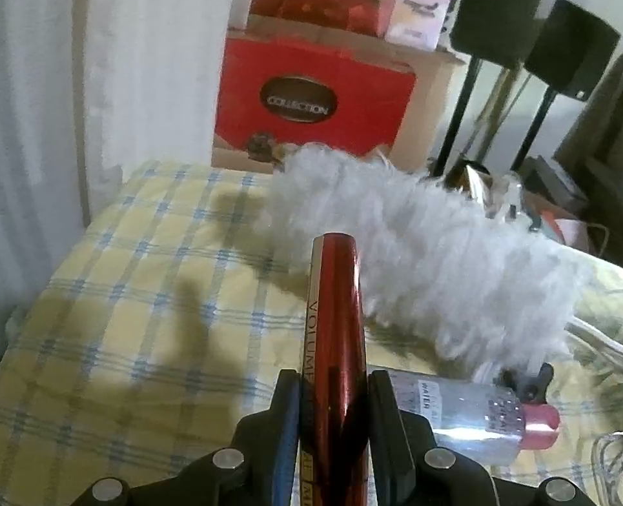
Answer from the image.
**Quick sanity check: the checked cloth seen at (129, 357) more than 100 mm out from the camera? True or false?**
True.

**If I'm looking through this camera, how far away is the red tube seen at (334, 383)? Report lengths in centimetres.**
The depth is 10.4 cm.

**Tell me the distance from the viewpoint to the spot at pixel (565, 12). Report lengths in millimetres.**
It's roughly 652 mm from the lens.

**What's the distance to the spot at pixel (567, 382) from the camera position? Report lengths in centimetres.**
Close to 23.0 cm.

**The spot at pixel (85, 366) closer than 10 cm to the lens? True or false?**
False.

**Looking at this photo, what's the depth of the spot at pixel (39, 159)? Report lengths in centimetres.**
It's 29.1 cm away.

